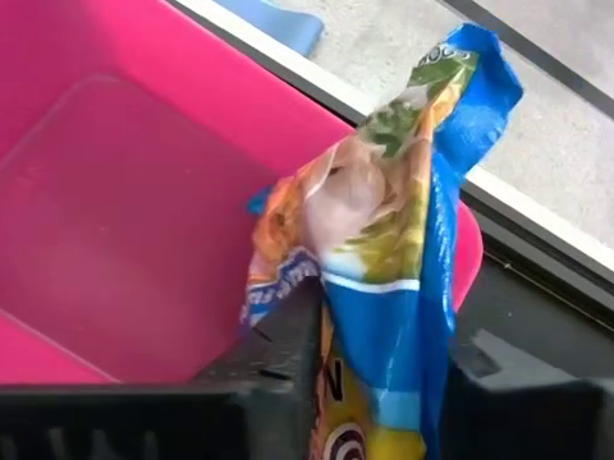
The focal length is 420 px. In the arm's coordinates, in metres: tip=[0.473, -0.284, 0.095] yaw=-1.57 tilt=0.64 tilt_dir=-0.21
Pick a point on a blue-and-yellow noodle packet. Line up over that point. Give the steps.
Blue-and-yellow noodle packet: at (395, 256)
Going straight down, the gripper lands at: (363, 298)
Error right in the image: about -0.002 m
Error up in the image: about 0.004 m
Image right, in the arm's axes = (cos(yaw), sin(yaw)) = (cos(-1.57), sin(-1.57)) = (0.001, -1.000)
Image up, in the arm's axes = (-sin(yaw), cos(yaw)) = (1.000, 0.001)
Move = error right * image right + error up * image up = -0.002 * (0.001, -1.000) + 0.004 * (1.000, 0.001) = (0.004, 0.002) m
Goal = tip + move = (0.473, -0.284) + (0.004, 0.002) = (0.477, -0.282) m
Distance to move = sqrt(0.004^2 + 0.002^2) = 0.004 m
Lined up already (within 0.02 m)? 0.004 < 0.02, so yes
